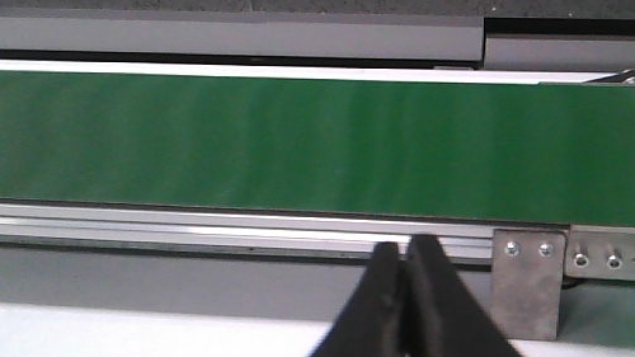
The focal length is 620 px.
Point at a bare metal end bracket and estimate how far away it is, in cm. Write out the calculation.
Location: (527, 257)
Endpoints: (492, 280), (560, 284)
Size in the image = sqrt((560 - 492)**2 + (284 - 280)**2) = 68 px
Physical size ~ 3.3 cm
Depth = focal length * physical size / size in the image = 620 * 3.3 / 68 = 30.1 cm
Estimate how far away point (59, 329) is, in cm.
33.5
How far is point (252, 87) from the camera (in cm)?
42.7
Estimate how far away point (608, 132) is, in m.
0.367
